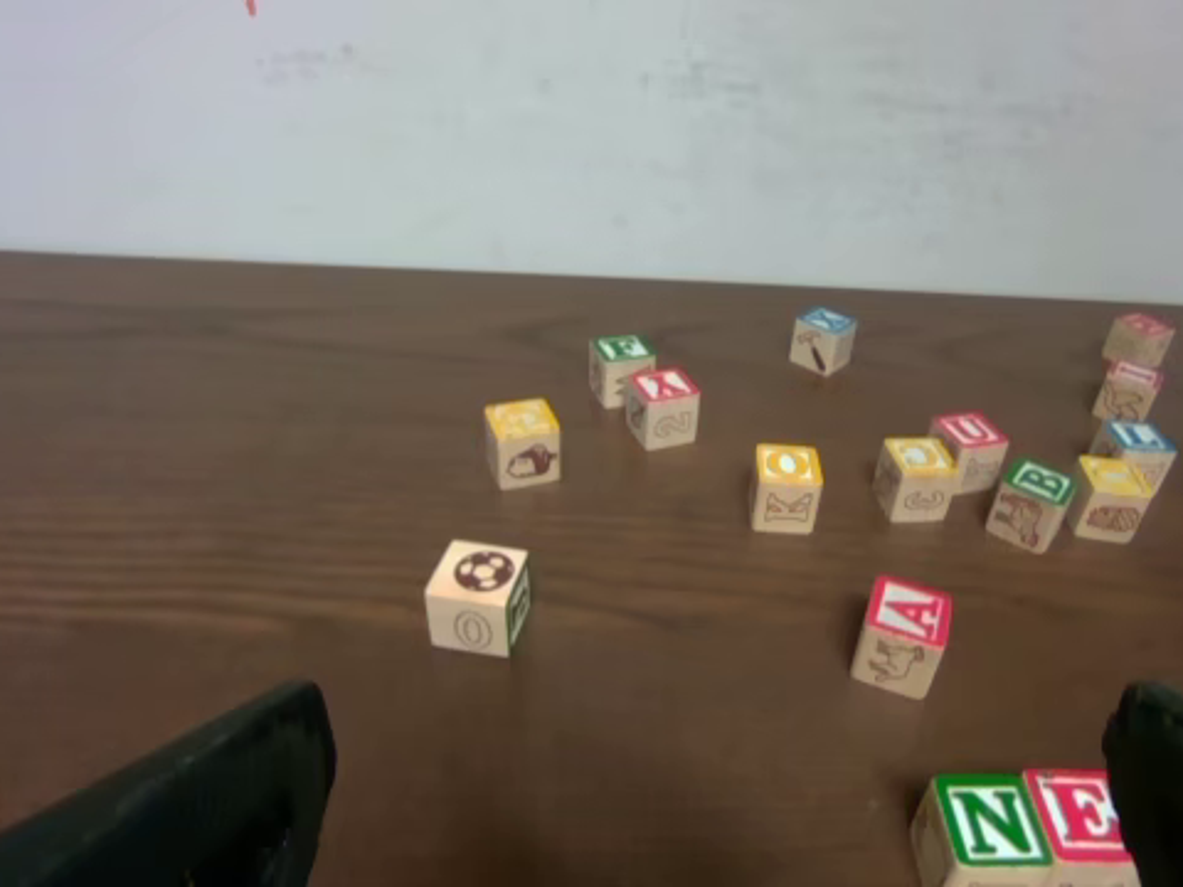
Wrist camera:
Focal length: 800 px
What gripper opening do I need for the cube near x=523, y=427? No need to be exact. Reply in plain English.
roughly 34 mm
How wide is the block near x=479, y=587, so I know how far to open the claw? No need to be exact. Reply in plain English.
About 37 mm, judging by the image.
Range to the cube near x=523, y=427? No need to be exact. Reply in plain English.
374 mm, roughly.
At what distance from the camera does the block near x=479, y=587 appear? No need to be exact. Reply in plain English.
It's 288 mm away.
